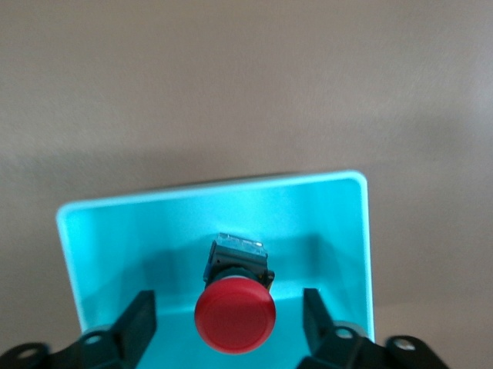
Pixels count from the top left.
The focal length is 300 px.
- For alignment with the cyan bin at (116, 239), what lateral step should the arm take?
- 6.8 cm to the left
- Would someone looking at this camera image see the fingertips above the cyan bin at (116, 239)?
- no
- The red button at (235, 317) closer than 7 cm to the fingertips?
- yes
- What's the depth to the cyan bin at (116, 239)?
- ~17.7 cm
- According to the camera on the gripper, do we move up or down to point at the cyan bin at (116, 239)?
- up
